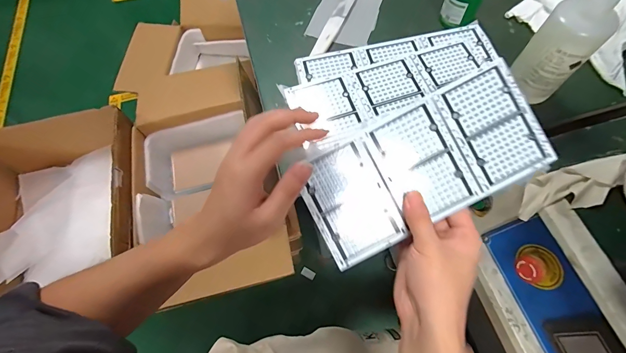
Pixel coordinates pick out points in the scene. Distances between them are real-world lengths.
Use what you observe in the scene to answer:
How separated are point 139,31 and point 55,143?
1.826ft

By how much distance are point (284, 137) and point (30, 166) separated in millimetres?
892

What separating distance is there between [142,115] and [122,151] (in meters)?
0.10

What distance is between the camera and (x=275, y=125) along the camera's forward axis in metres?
0.27

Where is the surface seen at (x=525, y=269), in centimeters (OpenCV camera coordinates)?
(31.0, 13.5, 45.9)

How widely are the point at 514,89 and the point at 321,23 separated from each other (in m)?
0.38

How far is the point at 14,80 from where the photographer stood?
1.57 meters

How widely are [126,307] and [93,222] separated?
22.95 inches

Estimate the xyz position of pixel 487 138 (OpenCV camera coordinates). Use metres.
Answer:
(0.176, -0.039, 0.313)

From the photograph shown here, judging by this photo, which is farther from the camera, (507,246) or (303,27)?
(303,27)

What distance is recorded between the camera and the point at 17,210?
0.81 meters

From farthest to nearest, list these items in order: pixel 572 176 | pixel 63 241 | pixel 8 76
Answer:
pixel 8 76, pixel 63 241, pixel 572 176

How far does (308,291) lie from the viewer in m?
1.03

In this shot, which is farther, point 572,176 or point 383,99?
point 572,176

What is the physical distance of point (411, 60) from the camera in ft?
1.26

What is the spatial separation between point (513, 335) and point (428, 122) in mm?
394

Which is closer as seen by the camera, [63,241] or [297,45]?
[297,45]

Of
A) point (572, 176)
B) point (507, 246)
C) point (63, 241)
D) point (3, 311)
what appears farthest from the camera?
point (63, 241)

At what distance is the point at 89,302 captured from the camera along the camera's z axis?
30.7cm

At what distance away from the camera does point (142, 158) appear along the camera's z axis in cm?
74.4

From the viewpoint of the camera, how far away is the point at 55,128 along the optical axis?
736 mm

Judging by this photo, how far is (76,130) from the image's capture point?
76.8cm

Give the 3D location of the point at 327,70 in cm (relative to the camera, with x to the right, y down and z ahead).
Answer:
(1.8, -13.2, 38.3)
